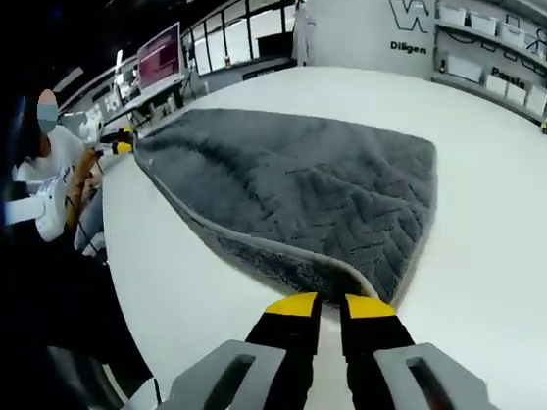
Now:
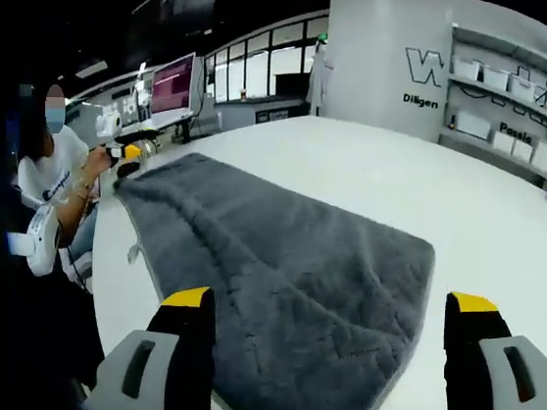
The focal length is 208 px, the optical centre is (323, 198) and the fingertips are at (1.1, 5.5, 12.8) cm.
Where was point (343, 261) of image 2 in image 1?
[352, 153]
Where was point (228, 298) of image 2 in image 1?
[246, 193]
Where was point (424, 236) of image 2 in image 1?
[423, 137]
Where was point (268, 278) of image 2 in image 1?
[284, 163]
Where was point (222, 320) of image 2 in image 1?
[242, 212]
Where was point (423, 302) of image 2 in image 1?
[432, 181]
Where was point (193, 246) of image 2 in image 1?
[207, 167]
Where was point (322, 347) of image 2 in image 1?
[345, 214]
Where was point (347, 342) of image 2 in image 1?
[369, 205]
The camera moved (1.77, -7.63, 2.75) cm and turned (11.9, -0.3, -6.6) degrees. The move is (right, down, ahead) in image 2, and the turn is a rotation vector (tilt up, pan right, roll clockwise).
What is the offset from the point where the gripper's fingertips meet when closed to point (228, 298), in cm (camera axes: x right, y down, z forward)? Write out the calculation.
Same point in image 1: (246, 193)
Lens distortion: too large to triangulate
Depth by eye ≈ 18.4 cm
Right of the camera ≈ -9.9 cm
Down from the camera ≈ 10.5 cm
From the fingertips = (right, down, depth) - fingertips = (-9.9, 10.5, 18.4) - (1.1, 5.5, 12.8) = (-11.0, 5.0, 5.6) cm
Between the fingers? no
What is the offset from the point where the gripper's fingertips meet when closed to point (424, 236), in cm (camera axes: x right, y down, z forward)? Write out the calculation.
Same point in image 1: (423, 137)
Lens distortion: too large to triangulate
Depth by eye ≈ 29.7 cm
Right of the camera ≈ 15.9 cm
Down from the camera ≈ 6.0 cm
From the fingertips = (right, down, depth) - fingertips = (15.9, 6.0, 29.7) - (1.1, 5.5, 12.8) = (14.8, 0.5, 16.9) cm
Between the fingers? no
